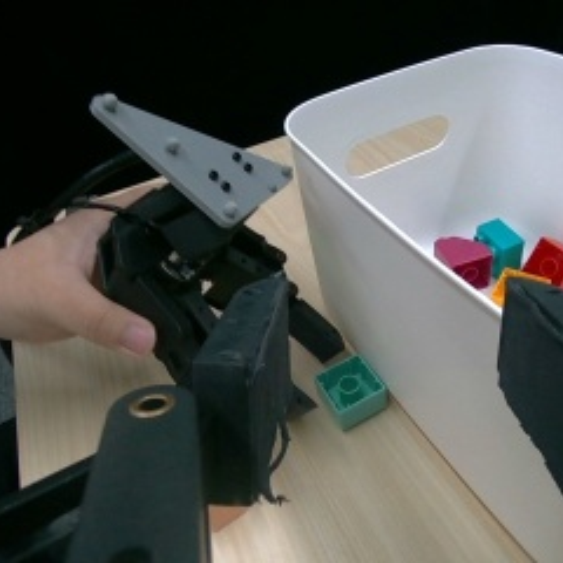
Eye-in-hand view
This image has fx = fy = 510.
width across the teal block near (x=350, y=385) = 32 mm
